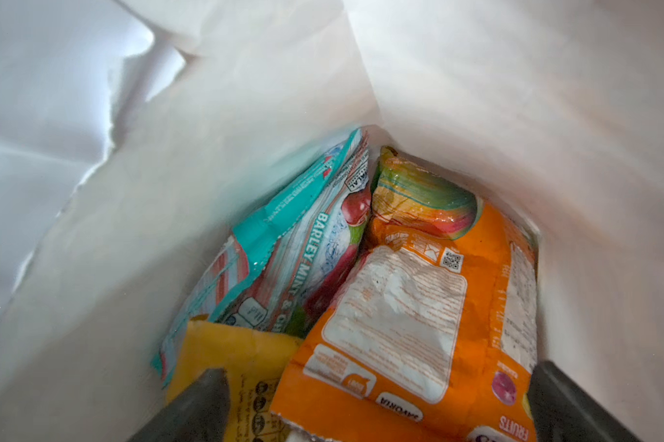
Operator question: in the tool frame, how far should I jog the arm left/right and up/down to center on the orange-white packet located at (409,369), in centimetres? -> Right 1.5 centimetres and down 3.9 centimetres.
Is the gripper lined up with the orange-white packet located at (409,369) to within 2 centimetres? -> No.
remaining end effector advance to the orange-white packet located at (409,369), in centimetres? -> 3.3 centimetres.
